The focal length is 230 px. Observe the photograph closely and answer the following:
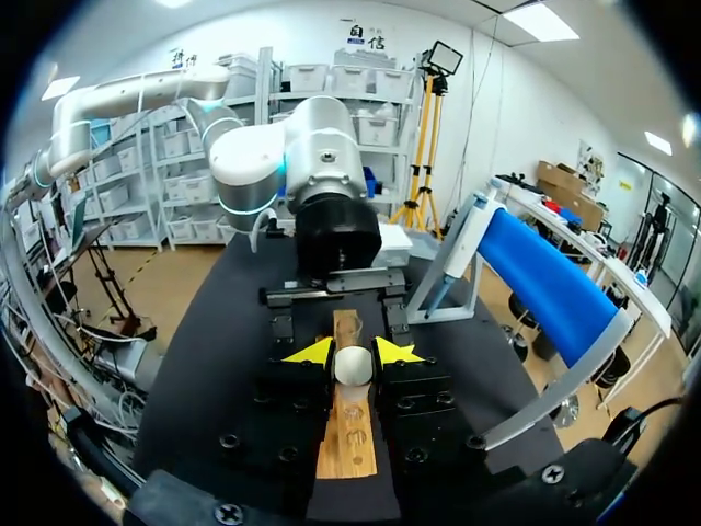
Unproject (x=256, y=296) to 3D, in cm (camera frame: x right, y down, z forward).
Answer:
(-22.0, 9.0, 47.8)

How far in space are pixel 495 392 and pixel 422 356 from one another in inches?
6.22

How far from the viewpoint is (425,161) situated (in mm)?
2170

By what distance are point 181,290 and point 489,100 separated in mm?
3587

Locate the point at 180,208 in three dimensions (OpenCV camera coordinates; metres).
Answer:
(-1.927, -0.521, 1.971)

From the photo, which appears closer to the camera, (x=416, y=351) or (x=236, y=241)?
(x=416, y=351)

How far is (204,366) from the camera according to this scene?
30.8 cm

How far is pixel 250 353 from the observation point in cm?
35.2

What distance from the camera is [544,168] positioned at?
81.06 inches

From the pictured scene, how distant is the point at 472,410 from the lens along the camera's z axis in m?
0.272

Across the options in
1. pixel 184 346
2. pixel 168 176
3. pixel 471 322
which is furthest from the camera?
pixel 168 176

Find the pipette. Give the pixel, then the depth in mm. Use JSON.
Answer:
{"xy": [451, 277], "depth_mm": 310}

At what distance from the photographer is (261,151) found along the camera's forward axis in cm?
25.0

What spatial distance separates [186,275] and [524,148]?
4.009 meters

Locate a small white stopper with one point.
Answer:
(353,367)

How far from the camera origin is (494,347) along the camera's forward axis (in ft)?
1.244

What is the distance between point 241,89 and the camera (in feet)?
4.410

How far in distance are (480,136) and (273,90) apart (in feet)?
7.164

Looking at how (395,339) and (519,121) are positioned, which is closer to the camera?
(395,339)
